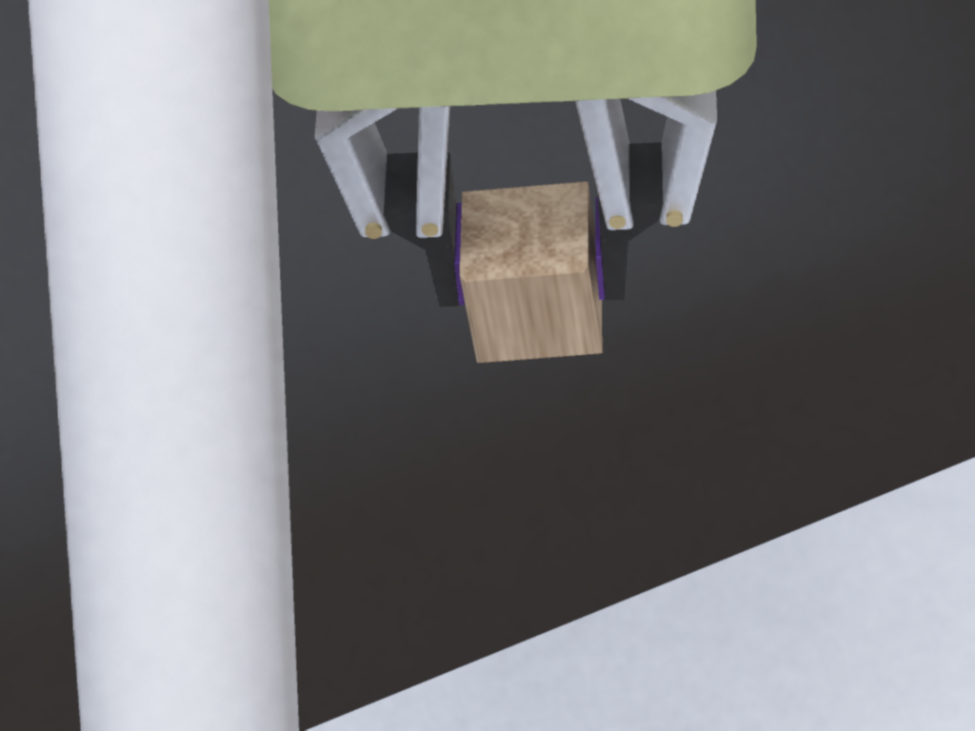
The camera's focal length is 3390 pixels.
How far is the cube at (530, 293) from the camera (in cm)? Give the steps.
Real size ≈ 4.6 cm
Edges: (522, 188), (536, 357)
Apparent size = √((536 − 522)² + (357 − 188)²) = 170 px
Distance from the camera = focal length × real size / apparent size = 3390 × 4.6 / 170 = 91.7 cm
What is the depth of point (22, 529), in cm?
120.9
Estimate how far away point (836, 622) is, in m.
1.220
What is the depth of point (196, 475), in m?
0.627
